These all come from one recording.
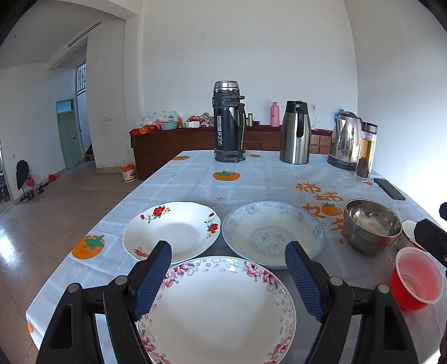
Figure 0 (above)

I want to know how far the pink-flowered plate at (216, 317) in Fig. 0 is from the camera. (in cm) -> 17 cm
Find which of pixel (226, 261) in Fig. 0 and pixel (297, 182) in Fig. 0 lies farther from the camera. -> pixel (297, 182) in Fig. 0
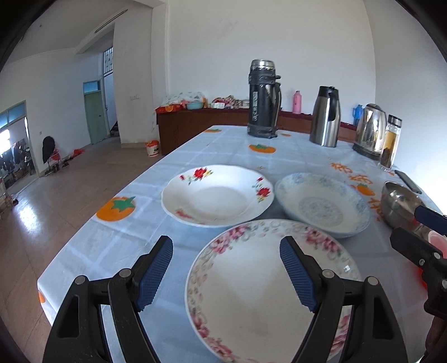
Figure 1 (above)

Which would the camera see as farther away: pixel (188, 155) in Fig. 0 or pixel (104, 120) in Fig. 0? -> pixel (104, 120) in Fig. 0
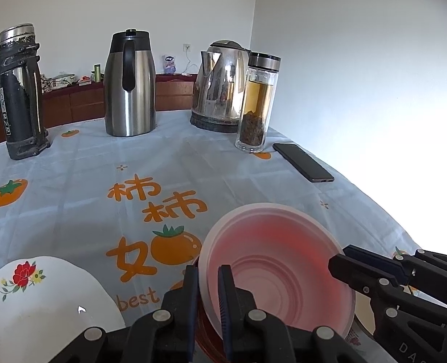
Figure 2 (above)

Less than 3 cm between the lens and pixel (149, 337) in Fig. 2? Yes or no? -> no
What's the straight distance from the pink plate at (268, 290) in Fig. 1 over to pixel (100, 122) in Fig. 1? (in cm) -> 659 cm
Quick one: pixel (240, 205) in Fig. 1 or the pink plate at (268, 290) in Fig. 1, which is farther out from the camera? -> pixel (240, 205) in Fig. 1
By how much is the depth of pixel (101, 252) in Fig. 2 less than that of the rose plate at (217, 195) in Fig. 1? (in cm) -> 9 cm
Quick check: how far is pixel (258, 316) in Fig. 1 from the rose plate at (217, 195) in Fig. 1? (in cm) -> 21 cm
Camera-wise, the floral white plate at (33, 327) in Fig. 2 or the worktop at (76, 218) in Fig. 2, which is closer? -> the floral white plate
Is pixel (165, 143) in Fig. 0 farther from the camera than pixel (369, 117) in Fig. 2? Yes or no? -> yes
